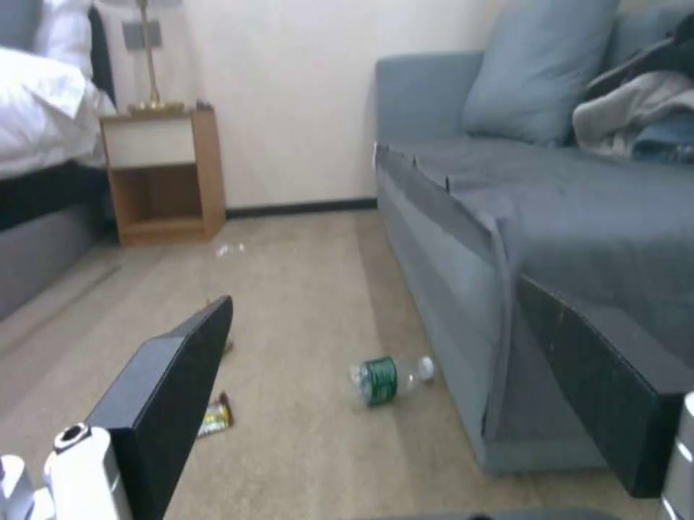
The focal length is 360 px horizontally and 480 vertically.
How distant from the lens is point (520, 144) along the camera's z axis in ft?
3.605

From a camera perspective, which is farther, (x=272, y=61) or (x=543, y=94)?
(x=272, y=61)

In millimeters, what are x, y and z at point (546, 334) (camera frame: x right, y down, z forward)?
(63, 18, 111)

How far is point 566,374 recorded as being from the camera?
0.336 feet

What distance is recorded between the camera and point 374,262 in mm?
1308

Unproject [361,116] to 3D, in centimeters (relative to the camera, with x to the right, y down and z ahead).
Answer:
(7.4, -55.0, 185.6)

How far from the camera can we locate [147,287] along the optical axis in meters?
1.229

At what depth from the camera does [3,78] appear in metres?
1.126

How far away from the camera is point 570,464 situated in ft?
1.689

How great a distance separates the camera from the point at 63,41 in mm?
1511

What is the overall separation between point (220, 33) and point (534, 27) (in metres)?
1.387

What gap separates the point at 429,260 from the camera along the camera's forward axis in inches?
27.73

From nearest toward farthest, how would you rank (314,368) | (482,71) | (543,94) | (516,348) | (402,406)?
(516,348) < (402,406) < (314,368) < (543,94) < (482,71)

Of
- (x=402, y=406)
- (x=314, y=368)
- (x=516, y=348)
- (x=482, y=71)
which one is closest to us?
(x=516, y=348)

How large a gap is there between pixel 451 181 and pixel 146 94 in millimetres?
1745

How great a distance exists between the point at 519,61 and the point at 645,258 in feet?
3.257

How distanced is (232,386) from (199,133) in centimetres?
110.2

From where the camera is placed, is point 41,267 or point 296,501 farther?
point 41,267

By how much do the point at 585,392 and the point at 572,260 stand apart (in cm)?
36.7

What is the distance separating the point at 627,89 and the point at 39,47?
2058 millimetres

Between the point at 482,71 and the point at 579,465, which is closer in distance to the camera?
the point at 579,465

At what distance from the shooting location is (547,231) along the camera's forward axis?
41.4cm

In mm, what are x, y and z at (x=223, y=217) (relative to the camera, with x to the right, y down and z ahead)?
(-645, -153, 1858)
